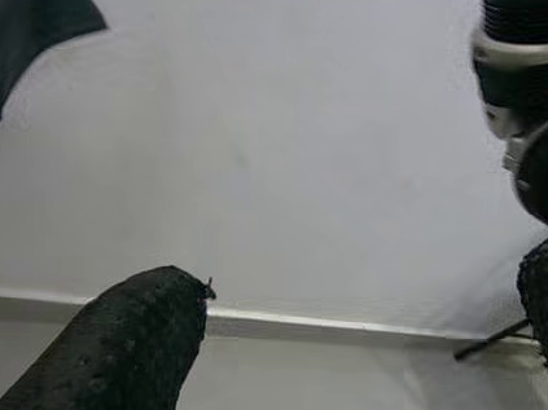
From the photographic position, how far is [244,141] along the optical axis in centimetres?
85.4

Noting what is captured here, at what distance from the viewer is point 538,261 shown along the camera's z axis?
0.092 metres

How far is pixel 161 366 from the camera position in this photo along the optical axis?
0.260 feet

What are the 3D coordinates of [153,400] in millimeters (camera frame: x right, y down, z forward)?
(-17, 28, 76)

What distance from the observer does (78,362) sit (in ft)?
0.222

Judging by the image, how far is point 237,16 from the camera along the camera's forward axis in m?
0.809

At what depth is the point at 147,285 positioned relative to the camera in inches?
3.40

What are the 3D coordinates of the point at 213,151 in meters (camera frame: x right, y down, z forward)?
(-0.094, -0.082, 0.855)

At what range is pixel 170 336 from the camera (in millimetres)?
83

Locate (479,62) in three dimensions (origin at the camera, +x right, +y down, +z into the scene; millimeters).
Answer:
(81, -56, 205)

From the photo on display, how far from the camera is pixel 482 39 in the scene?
0.201 metres

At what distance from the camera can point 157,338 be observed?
79 millimetres
